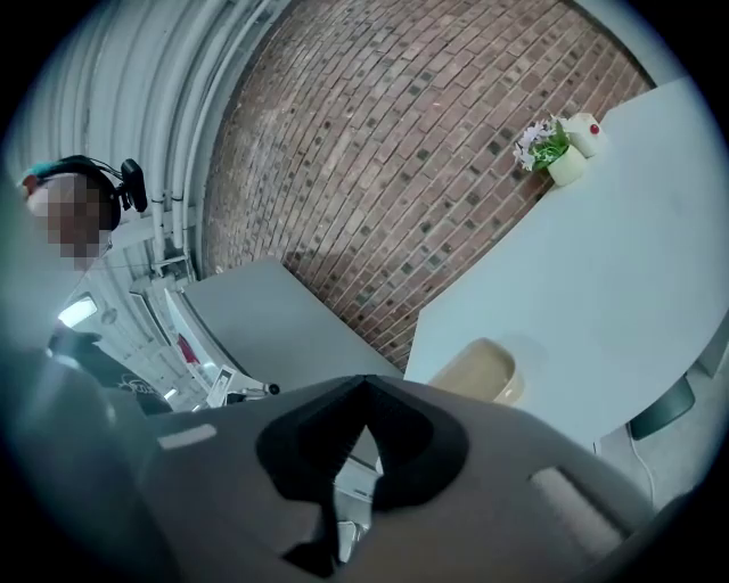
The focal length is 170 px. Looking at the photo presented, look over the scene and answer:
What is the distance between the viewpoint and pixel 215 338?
0.432 metres

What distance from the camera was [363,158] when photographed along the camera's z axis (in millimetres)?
541

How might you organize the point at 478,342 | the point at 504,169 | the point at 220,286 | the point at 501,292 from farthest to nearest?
1. the point at 220,286
2. the point at 504,169
3. the point at 501,292
4. the point at 478,342

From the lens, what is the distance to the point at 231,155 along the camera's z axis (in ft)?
2.422

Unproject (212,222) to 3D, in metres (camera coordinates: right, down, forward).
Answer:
(-1.201, -0.544, 1.053)

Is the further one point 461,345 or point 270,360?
point 270,360

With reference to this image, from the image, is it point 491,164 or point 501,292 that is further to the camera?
point 491,164

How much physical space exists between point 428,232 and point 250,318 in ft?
2.314

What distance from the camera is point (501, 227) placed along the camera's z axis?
0.465 m

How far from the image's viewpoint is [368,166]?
0.549 meters

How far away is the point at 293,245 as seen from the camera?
82.7 centimetres

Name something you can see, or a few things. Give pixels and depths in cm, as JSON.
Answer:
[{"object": "container", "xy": [478, 370], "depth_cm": 22.3}]

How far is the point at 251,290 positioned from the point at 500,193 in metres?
0.962

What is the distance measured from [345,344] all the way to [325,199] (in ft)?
2.058

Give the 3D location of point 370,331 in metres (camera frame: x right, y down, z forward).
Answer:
(0.031, 0.206, 0.861)

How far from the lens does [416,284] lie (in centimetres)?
66.7

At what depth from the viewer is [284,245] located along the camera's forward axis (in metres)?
0.851

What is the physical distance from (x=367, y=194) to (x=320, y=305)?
1.733 ft
